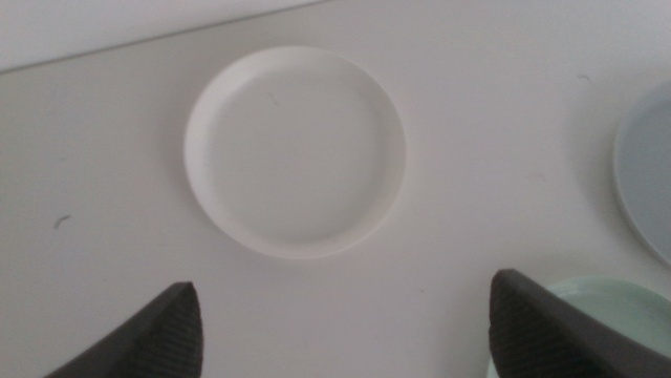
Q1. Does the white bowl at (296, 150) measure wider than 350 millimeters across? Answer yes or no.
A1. no

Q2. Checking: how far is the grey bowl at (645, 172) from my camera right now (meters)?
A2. 0.419 meters

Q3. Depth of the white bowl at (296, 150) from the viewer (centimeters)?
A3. 42.0 centimeters

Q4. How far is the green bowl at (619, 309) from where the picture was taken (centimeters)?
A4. 37.3 centimeters

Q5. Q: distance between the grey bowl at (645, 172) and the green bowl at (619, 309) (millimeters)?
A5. 128 millimeters

